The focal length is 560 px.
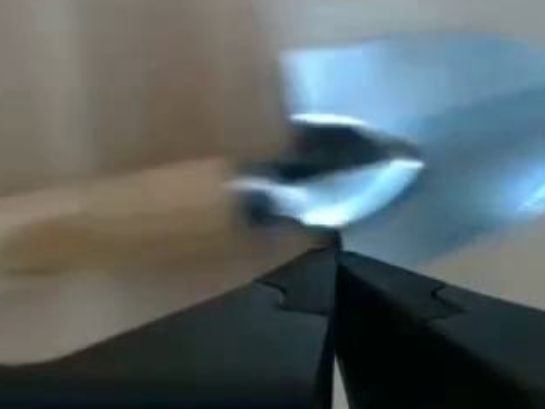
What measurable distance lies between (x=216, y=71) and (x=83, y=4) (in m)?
0.028

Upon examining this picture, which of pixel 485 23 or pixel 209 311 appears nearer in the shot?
pixel 209 311

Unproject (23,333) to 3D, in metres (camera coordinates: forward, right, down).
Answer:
(0.115, -0.051, 0.026)

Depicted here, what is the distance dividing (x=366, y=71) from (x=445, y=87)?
0.66 inches

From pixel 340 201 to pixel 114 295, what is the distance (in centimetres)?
5.0

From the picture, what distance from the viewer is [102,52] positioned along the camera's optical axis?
0.106 metres

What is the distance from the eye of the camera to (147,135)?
0.362 ft

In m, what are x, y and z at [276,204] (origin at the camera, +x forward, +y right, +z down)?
(0.108, 0.001, 0.000)

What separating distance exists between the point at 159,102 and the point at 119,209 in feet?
0.075

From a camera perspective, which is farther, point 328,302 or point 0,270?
point 0,270

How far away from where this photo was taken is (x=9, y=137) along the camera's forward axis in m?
0.108

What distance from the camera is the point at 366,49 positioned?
11.0 cm

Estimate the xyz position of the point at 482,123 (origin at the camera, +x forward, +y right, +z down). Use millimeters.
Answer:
(113, 43, -17)

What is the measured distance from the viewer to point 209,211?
0.105 meters

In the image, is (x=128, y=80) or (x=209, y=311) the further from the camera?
(x=128, y=80)

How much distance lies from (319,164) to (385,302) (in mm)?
43

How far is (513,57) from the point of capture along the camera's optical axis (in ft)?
0.373

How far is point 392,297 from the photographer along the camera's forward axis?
0.235 feet

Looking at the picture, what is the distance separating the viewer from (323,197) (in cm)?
10.9

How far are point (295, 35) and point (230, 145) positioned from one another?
26 millimetres

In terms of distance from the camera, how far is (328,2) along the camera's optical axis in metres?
0.109
